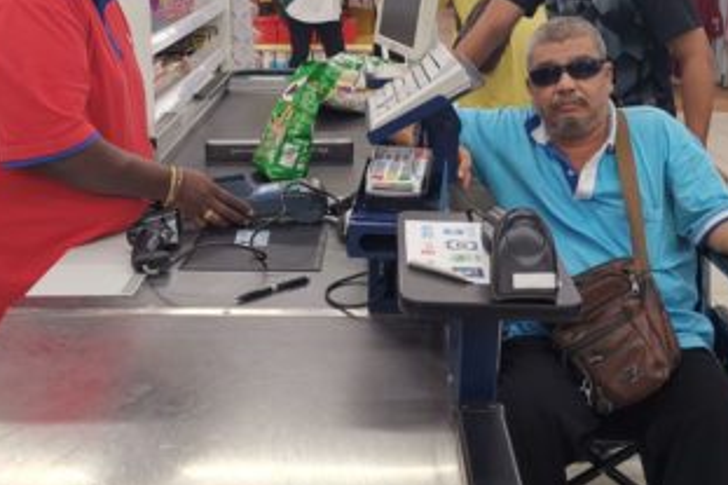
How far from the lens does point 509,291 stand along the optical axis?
1.50 metres

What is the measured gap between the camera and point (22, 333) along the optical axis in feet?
5.68

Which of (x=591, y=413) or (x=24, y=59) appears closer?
(x=24, y=59)

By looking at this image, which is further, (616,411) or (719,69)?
(719,69)

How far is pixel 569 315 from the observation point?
1.54 m

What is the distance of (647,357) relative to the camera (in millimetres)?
2152

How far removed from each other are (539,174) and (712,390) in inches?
24.4

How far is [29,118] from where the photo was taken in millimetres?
1886

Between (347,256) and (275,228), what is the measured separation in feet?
1.03

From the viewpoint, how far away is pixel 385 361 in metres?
1.64

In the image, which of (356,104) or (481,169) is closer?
(481,169)

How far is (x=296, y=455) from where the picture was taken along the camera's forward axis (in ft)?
4.45

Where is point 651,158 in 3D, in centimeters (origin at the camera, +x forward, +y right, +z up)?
(244, 66, 19)

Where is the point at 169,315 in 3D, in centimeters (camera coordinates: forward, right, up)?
(180, -32, -12)

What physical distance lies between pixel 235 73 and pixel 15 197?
2.93 meters

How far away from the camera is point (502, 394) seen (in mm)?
2204

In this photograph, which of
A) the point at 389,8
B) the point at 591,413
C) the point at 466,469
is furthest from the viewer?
the point at 389,8

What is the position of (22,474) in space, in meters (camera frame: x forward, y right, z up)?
(1.32, -0.40, -0.27)

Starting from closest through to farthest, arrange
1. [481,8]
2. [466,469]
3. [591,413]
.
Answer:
[466,469] → [591,413] → [481,8]

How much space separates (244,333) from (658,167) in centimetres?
115

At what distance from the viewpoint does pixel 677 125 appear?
98.5 inches

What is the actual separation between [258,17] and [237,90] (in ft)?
14.1

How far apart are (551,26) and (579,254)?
52cm
